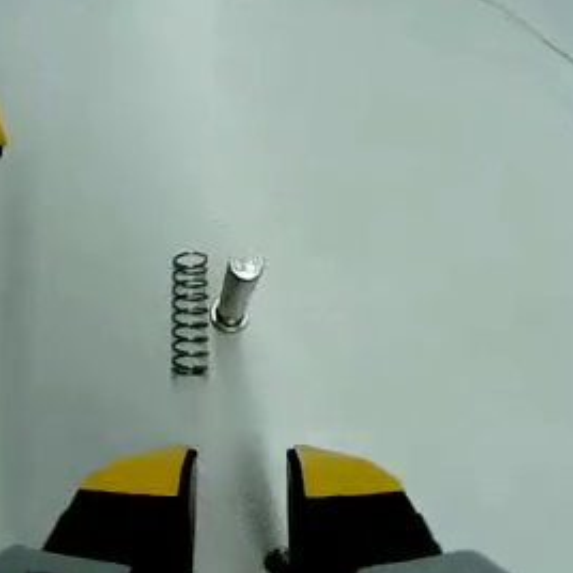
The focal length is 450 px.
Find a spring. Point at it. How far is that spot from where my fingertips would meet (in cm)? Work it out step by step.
Where the fingertips would meet: at (256, 445), depth: about 12.5 cm
Spring: at (189, 341), depth: about 18.6 cm
Ahead = object depth - fingertip depth = 18.6 - 12.5 = 6.1 cm
Right of the fingertips: about -2.7 cm
Down from the fingertips: about -1.9 cm
Straight-line distance = sqrt(ahead^2 + right^2 + down^2) = sqrt(6.1^2 + (-2.7)^2 + (-1.9)^2) = 6.9 cm
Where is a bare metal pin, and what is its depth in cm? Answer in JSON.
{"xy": [242, 270], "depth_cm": 14.2}
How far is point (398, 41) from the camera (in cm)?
30.3
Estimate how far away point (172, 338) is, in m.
0.186
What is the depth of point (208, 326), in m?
0.190
